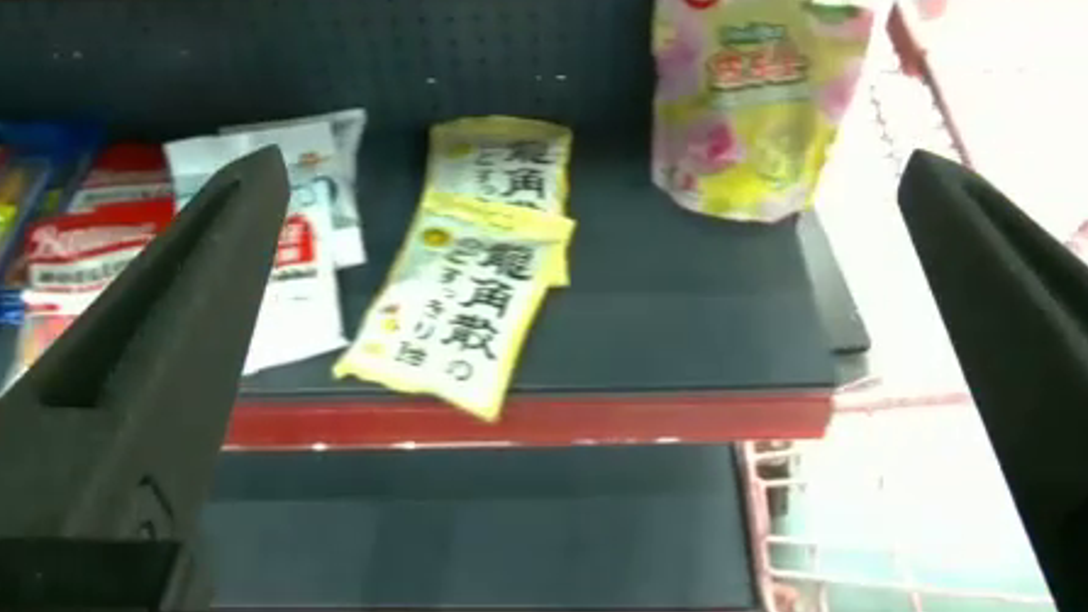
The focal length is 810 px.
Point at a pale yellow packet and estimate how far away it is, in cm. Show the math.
Position in the image: (481, 262)
Edge pixels: (390, 271), (528, 327)
Size in pixels = √((528 − 390)² + (327 − 271)²) = 149 px
Physical size ≈ 12.2 cm
Depth = focal length × physical size ÷ size in pixels = 810 × 12.2 ÷ 149 = 66.3 cm
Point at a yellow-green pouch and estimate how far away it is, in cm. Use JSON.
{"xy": [752, 93], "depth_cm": 64.5}
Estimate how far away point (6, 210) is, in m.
0.696
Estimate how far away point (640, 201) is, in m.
0.719
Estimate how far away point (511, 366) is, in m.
0.595
